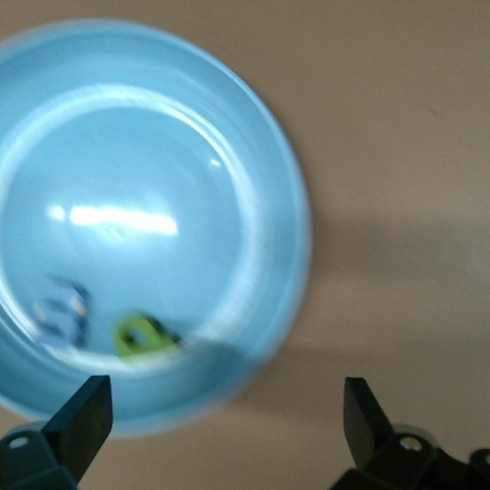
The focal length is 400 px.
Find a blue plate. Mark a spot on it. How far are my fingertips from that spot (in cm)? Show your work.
Where the fingertips would meet: pixel (227, 399), depth ≈ 16.4 cm
Blue plate: pixel (116, 222), depth ≈ 21.3 cm
Forward = object depth - fingertip depth = 21.3 - 16.4 = 4.9 cm
Right of the fingertips ≈ -6.3 cm
Down from the fingertips ≈ -7.7 cm
Distance = √(forward² + right² + down²) = √(4.9² + (-6.3)² + (-7.7)²) = 11.1 cm
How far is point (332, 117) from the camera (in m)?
0.212
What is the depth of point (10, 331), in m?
0.211
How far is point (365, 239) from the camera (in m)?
0.214
